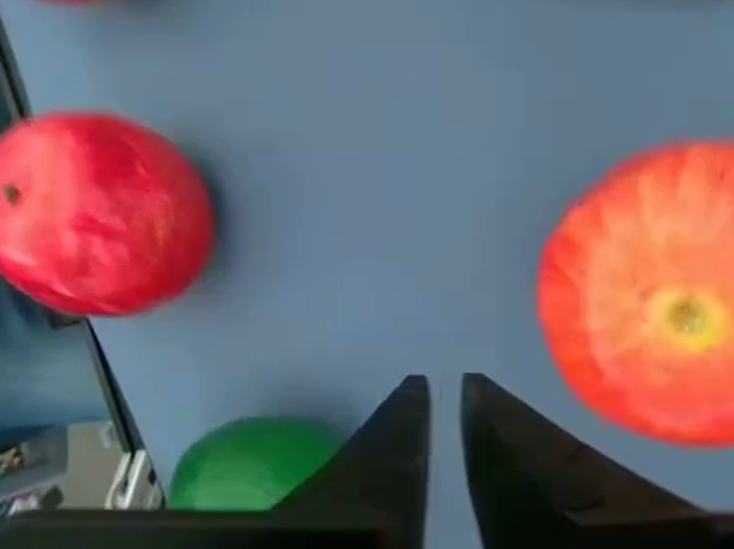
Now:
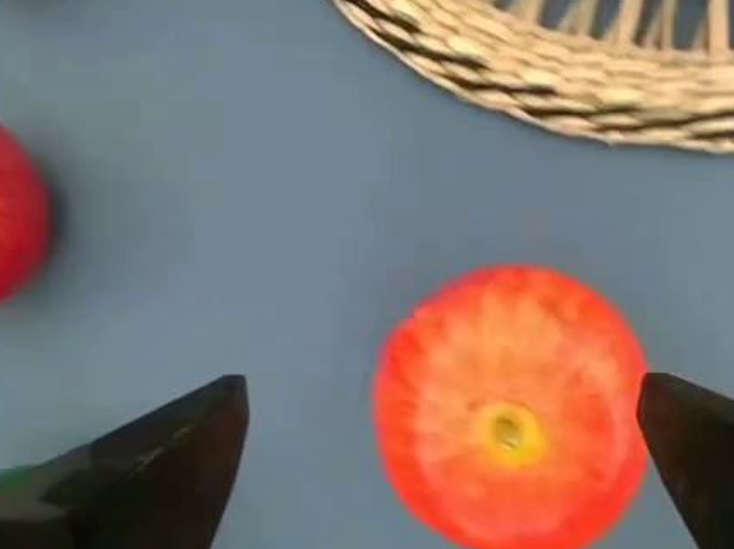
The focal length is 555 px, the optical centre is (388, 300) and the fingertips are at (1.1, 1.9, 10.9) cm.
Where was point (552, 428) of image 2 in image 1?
out of view
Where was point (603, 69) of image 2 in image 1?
out of view
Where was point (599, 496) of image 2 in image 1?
out of view
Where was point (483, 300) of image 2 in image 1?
[640, 187]
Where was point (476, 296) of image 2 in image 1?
[632, 185]
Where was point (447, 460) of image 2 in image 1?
[623, 355]
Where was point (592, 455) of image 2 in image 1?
out of view
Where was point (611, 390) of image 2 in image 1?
out of view
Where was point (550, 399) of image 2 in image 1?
[730, 274]
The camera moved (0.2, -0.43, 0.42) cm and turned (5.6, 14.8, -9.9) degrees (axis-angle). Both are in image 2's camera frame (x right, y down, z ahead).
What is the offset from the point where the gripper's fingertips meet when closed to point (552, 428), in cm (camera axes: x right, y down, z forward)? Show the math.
In image 1: out of view, so can't triangulate
Estimated depth ≈ 13.2 cm
Right of the camera = (x − centre x) × depth / focal length = (552 − 388) × 13.2 / 555 = 3.9 cm
Down from the camera = (y − centre y) × depth / focal length = (428 − 300) × 13.2 / 555 = 3.0 cm
Offset = (right, down, depth) − fingertips = (3.9, 3.0, 13.2) − (1.1, 1.9, 10.9) = (2.8, 1.1, 2.3) cm
Is that point where the fingertips would close? no
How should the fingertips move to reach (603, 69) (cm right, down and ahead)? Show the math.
In image 1: out of view, so can't triangulate
Estimated depth ≈ 17.6 cm
Right of the camera = (x − centre x) × depth / focal length = (603 − 388) × 17.6 / 555 = 6.8 cm
Down from the camera = (y − centre y) × depth / focal length = (69 − 300) × 17.6 / 555 = -7.3 cm
Offset = (right, down, depth) − fingertips = (6.8, -7.3, 17.6) − (1.1, 1.9, 10.9) = (5.7, -9.2, 6.7) cm
Is that point where the fingertips would close? no
